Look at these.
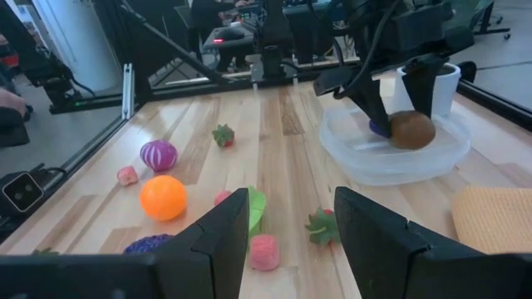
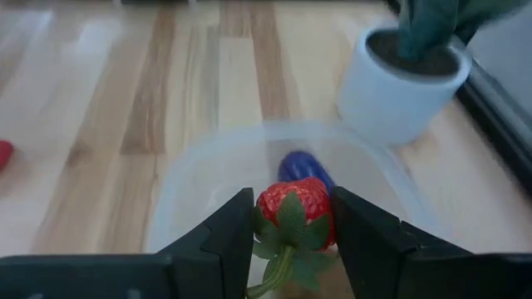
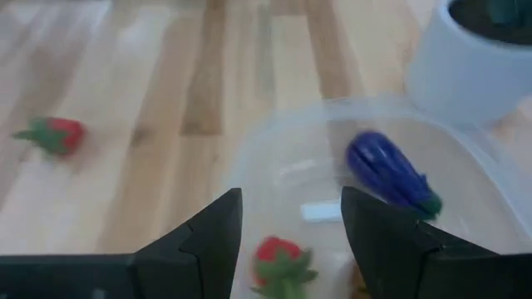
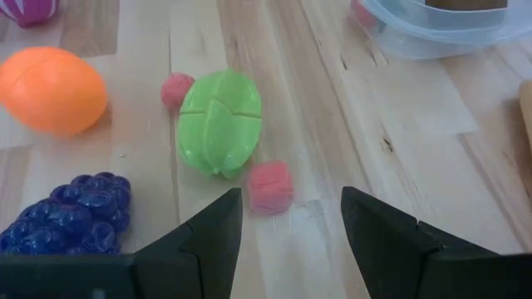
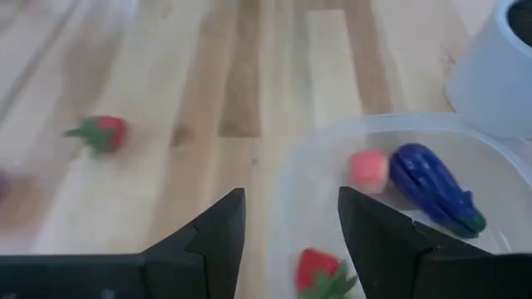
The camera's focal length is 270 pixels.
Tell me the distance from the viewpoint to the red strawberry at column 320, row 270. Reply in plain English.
Measured from the camera, the red strawberry at column 320, row 270 is 153 millimeters away.
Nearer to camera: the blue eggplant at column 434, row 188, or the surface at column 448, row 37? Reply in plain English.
Checking the blue eggplant at column 434, row 188 against the surface at column 448, row 37, the one with less depth is the blue eggplant at column 434, row 188.
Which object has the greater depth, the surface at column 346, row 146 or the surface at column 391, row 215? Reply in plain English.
Measured from the camera, the farther of the surface at column 346, row 146 and the surface at column 391, row 215 is the surface at column 346, row 146.
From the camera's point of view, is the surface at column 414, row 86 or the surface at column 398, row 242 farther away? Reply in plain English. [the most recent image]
Comparing the surface at column 414, row 86 and the surface at column 398, row 242, the more distant object is the surface at column 414, row 86.
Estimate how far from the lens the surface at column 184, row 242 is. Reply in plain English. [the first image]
The range from the camera to the surface at column 184, row 242 is 63 millimeters.
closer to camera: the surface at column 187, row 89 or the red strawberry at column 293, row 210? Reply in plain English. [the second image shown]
Comparing the surface at column 187, row 89 with the red strawberry at column 293, row 210, the nearer to the camera is the red strawberry at column 293, row 210.
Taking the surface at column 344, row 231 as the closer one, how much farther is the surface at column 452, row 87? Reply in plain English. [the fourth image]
From the camera, the surface at column 452, row 87 is more distant than the surface at column 344, row 231 by 50 millimeters.
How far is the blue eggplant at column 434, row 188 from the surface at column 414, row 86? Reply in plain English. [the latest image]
The distance separating the blue eggplant at column 434, row 188 and the surface at column 414, row 86 is roughly 130 millimeters.
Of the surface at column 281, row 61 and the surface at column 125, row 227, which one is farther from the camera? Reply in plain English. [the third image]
Checking the surface at column 125, row 227 against the surface at column 281, row 61, the farther from the camera turns out to be the surface at column 281, row 61.
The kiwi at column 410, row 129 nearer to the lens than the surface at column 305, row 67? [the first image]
yep
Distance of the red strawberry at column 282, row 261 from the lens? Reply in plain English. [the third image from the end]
The red strawberry at column 282, row 261 lies at roughly 150 millimeters from the camera.
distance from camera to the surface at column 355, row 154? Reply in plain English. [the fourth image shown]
Looking through the camera, the surface at column 355, row 154 is about 183 millimeters away.
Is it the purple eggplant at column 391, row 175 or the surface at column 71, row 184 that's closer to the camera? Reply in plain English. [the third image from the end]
Out of the purple eggplant at column 391, row 175 and the surface at column 71, row 184, closest to the camera is the purple eggplant at column 391, row 175.
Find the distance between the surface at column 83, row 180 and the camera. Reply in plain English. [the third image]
The surface at column 83, row 180 appears at a camera distance of 219 millimeters.
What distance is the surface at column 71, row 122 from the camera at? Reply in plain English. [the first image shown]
In camera coordinates, the surface at column 71, row 122 has a depth of 682 millimeters.
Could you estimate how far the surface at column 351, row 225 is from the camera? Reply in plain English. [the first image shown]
The picture puts the surface at column 351, row 225 at a depth of 89 millimeters.
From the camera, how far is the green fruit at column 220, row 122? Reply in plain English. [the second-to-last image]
The green fruit at column 220, row 122 appears at a camera distance of 142 millimeters.
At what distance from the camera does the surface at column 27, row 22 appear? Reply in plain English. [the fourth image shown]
The surface at column 27, row 22 sits 213 millimeters from the camera.
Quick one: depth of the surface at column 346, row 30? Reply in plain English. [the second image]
The surface at column 346, row 30 sits 385 millimeters from the camera.
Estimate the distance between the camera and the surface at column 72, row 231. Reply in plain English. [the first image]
The surface at column 72, row 231 is at a depth of 332 millimeters.
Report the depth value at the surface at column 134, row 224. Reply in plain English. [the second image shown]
Seen from the camera, the surface at column 134, row 224 lies at a depth of 204 millimeters.
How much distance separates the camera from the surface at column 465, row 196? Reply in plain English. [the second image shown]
The z-distance from the camera to the surface at column 465, row 196 is 237 millimeters.
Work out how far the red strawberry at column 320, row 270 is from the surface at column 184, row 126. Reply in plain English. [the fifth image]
Going straight from the red strawberry at column 320, row 270 to the surface at column 184, row 126 covers 173 millimeters.
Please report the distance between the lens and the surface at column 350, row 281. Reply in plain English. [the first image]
The depth of the surface at column 350, row 281 is 234 millimeters.
